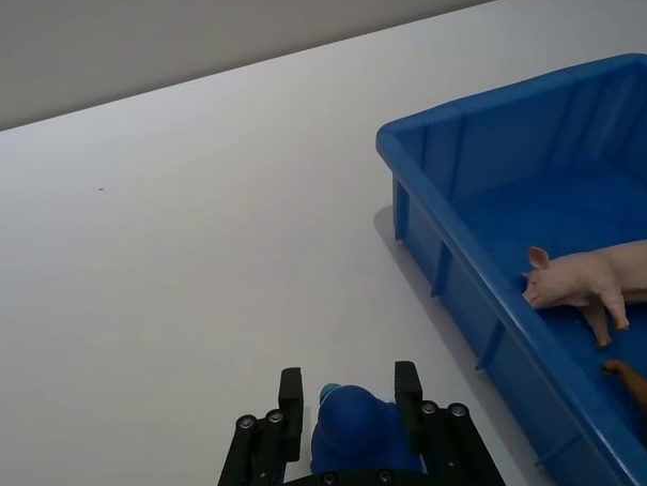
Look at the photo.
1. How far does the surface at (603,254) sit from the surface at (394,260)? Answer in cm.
They're about 10.6 cm apart.
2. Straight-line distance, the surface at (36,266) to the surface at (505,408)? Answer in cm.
That's roughly 27.9 cm.
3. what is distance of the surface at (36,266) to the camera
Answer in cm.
Estimated at 26.2 cm.
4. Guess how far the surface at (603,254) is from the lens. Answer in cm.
20.0 cm from the camera.
